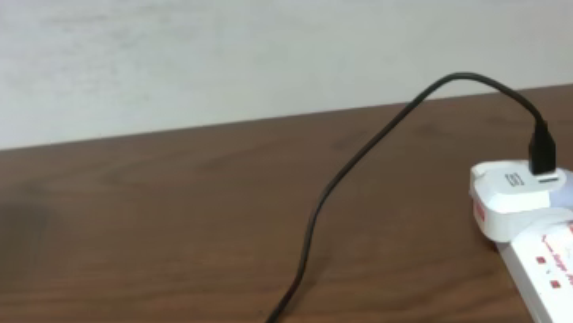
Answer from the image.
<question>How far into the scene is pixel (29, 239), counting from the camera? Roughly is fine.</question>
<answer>about 19 in</answer>
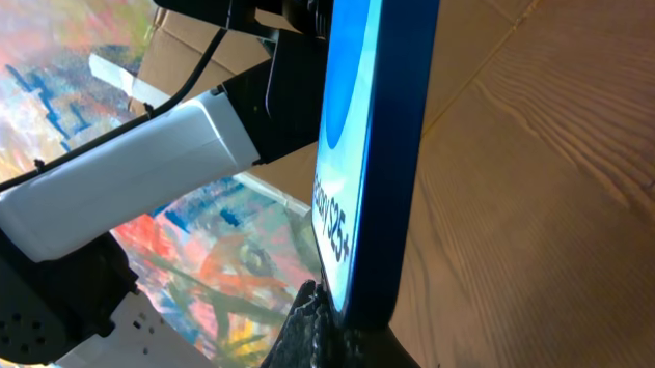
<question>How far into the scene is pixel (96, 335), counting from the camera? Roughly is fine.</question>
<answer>about 10 in</answer>
